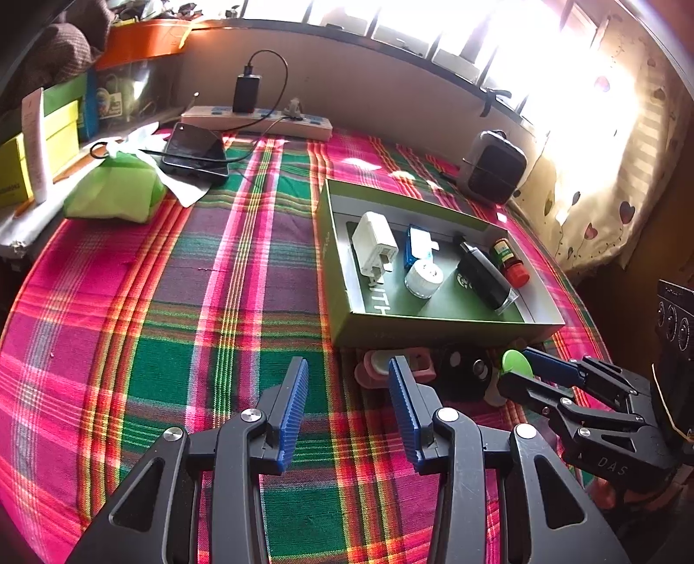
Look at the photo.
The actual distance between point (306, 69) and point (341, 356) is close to 56.1 cm.
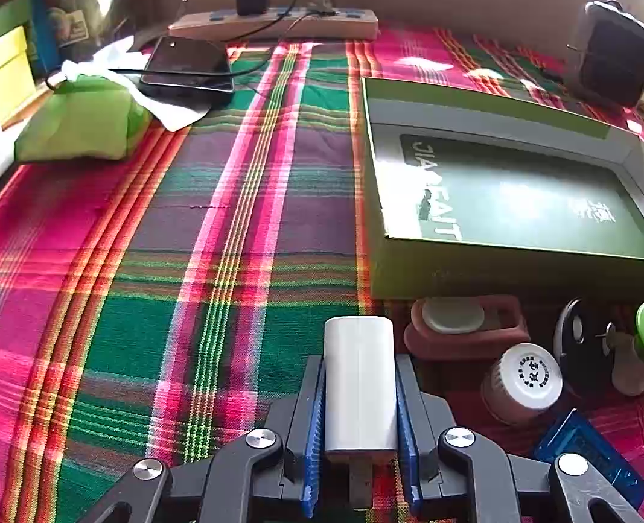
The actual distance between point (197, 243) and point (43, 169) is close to 16.7 cm.
